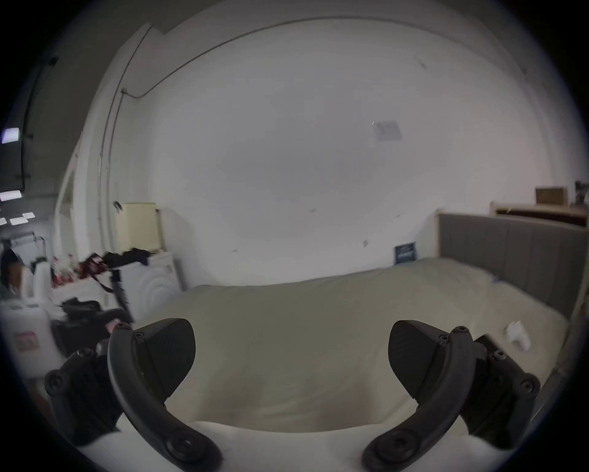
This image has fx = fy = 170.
Operator: Depth-wise, the sheet @ column 317, row 312 or the spot at pixel column 286, row 272: which comes first?
A) the sheet @ column 317, row 312
B) the spot at pixel column 286, row 272
Robot: A
Operator: Of the spot at pixel column 248, row 290 and the spot at pixel column 187, row 274, which is a longer way from the camera?
A) the spot at pixel column 248, row 290
B) the spot at pixel column 187, row 274
Robot: B
Operator: distance from camera to the spot at pixel column 212, row 134?
A) 50 inches
B) 25 inches
C) 70 inches
D) 35 inches
Robot: A
Operator: Tell me how far into the scene the spot at pixel column 223, row 378 sits, measured from the camera.
A) 8 inches
B) 29 inches
C) 16 inches
D) 4 inches
Robot: C
Operator: please estimate depth for the spot at pixel column 325, row 355
A) 12 inches
B) 29 inches
C) 19 inches
Robot: C
Operator: distance from camera to the spot at pixel column 252, row 297?
A) 63 inches
B) 42 inches
Robot: B
Operator: Measure how far the sheet @ column 317, row 312 and the spot at pixel column 187, row 274 are from each other.
A) 110 inches
B) 24 inches
C) 51 inches
Robot: C
